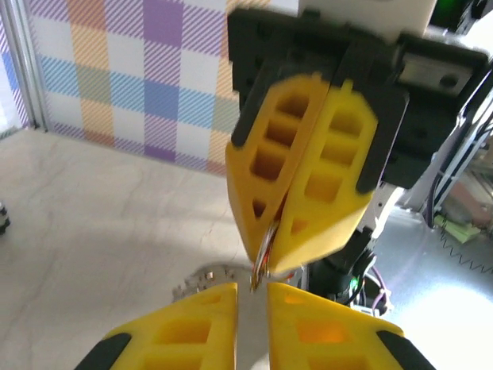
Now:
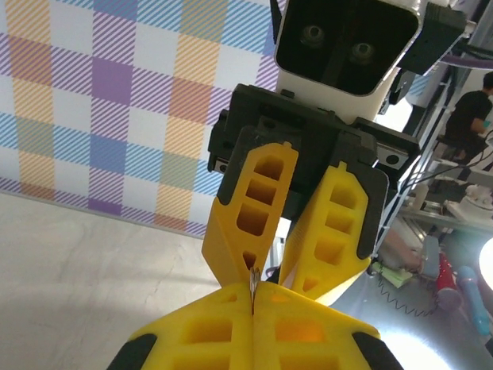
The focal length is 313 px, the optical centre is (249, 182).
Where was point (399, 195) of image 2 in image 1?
[474, 142]
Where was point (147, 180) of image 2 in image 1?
[199, 126]
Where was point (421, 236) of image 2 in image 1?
[492, 192]
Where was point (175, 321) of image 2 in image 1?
on the gripper
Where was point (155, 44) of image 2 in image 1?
out of view
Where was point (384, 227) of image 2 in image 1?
[452, 178]
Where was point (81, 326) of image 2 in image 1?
[144, 258]
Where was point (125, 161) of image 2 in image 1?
[178, 107]
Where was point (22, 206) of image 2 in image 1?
[86, 151]
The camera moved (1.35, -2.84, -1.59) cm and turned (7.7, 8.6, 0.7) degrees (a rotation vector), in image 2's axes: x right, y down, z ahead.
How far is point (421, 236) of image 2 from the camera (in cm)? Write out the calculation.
Same point in image 1: (492, 192)
Lens distortion: small
Without the rotation = (492, 192) rotated by (-7.7, -8.6, -0.7) degrees = (427, 229)
Parallax in y = 229 − 236 = -7 px, too small to triangulate
Estimated depth ≈ 103.9 cm
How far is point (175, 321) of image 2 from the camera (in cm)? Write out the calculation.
Same point in image 1: it moves with the camera, so can't triangulate
Estimated depth ≈ 6.9 cm
